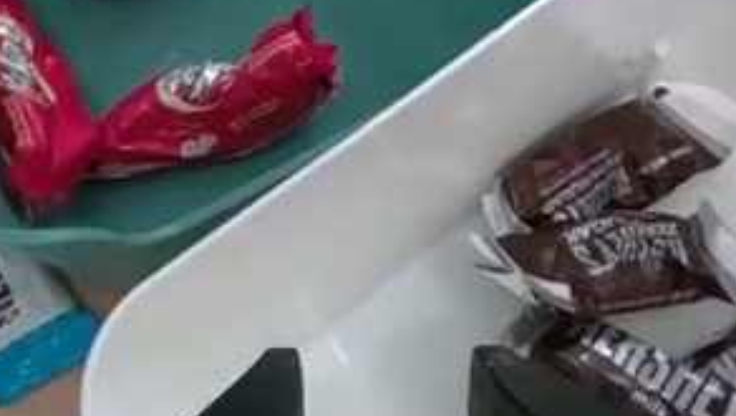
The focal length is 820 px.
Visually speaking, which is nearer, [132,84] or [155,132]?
[155,132]

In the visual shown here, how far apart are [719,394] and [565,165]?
66 millimetres

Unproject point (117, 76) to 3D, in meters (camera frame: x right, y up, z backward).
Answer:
(-0.076, 0.039, -0.248)

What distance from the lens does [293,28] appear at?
219 millimetres

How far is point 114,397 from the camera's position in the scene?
13.6cm

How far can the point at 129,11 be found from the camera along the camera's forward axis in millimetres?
257

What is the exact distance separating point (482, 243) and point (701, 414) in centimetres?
6.2

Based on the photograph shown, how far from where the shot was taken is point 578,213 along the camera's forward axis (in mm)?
210

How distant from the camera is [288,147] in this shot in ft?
0.78

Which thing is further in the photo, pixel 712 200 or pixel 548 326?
pixel 712 200

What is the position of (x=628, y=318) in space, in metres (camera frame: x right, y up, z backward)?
(0.064, -0.027, -0.203)

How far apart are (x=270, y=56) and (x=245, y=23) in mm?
45

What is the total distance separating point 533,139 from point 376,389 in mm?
76

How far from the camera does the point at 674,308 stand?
0.675 ft

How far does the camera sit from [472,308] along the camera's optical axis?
8.57 inches

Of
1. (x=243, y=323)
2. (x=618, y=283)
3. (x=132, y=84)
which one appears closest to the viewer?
(x=243, y=323)

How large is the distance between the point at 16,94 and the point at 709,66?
0.19 meters

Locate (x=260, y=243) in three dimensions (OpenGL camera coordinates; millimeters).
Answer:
(-20, -7, -154)

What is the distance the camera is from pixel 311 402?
209 mm

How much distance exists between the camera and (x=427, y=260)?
0.22m

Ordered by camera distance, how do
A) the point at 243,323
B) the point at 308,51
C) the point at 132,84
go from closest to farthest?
the point at 243,323
the point at 308,51
the point at 132,84

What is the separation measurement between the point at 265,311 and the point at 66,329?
6.6 centimetres

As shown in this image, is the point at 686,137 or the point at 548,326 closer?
the point at 548,326
